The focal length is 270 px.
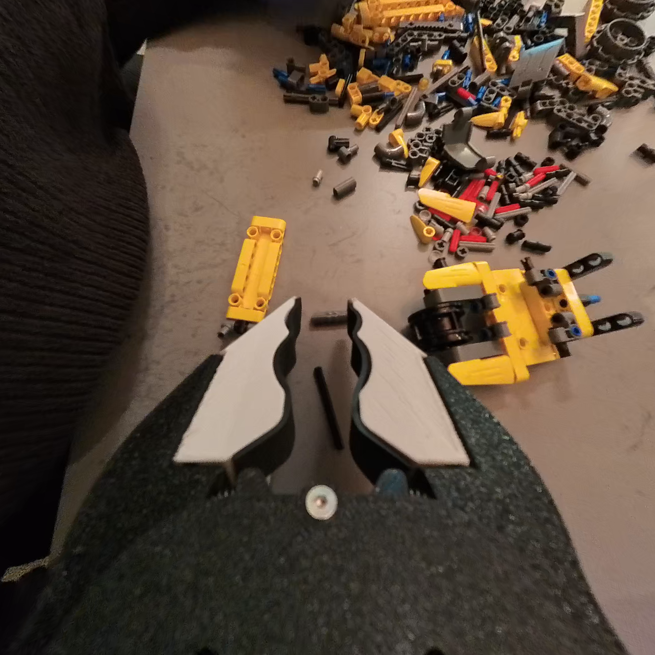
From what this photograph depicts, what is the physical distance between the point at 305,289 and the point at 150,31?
28.0cm

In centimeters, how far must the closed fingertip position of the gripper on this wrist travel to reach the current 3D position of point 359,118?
15.5

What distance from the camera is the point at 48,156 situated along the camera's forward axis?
123mm

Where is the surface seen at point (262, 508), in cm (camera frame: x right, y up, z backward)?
(-1.2, -3.4, -5.1)

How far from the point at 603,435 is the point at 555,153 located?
194 millimetres

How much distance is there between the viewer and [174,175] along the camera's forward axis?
0.673 ft

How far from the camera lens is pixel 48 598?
4.3cm

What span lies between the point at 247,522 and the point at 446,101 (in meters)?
0.292

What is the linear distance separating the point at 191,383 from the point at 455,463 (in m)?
0.075

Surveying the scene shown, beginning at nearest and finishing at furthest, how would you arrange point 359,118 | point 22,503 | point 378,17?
point 22,503
point 359,118
point 378,17

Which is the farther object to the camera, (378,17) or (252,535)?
(378,17)

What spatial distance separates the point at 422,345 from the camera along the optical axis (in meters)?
0.147

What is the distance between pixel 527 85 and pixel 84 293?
32.1 cm

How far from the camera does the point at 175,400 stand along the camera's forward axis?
0.078m

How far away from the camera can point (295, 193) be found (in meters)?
0.199

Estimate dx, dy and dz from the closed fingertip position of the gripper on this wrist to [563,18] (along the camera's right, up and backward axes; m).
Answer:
(0.189, 0.233, -0.068)

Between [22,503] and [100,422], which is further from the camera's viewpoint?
[100,422]

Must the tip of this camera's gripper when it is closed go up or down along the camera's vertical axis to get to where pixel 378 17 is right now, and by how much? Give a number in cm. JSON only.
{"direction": "up", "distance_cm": 24.8}

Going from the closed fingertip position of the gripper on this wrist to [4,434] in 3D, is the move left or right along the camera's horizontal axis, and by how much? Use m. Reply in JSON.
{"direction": "left", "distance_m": 0.132}

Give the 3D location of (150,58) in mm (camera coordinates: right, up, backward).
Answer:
(-153, 233, -237)

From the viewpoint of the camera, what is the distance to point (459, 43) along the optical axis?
8.82 inches

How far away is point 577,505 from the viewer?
0.470 feet

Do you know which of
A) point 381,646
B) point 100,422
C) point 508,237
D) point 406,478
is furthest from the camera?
point 508,237

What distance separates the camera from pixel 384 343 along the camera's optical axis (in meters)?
0.101

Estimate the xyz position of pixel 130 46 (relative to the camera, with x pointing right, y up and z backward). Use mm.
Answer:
(-172, 245, -240)

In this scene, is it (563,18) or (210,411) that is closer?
(210,411)

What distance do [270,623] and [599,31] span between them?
39.6cm
